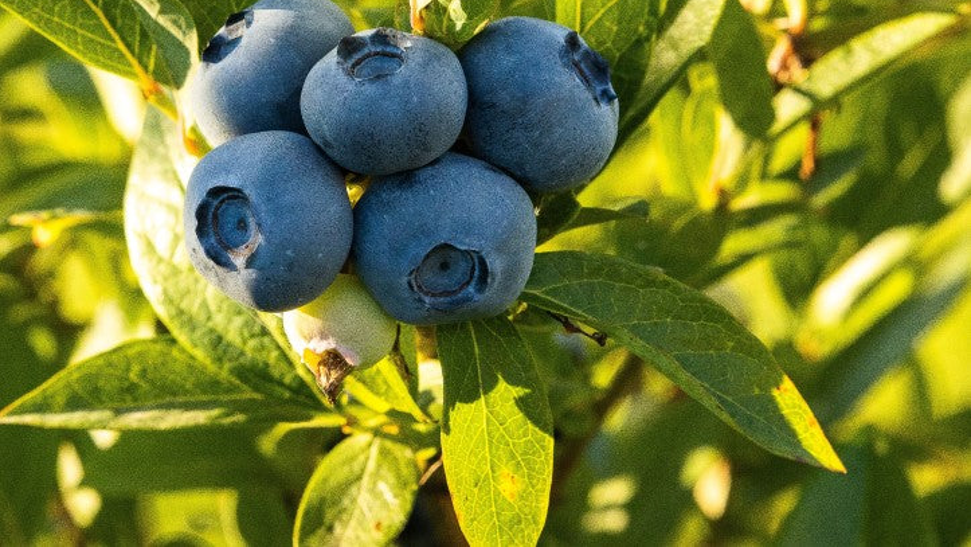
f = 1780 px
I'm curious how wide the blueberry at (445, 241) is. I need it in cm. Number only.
1.5
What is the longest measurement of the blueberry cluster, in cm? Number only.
3.6
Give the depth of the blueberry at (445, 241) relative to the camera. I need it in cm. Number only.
14.7
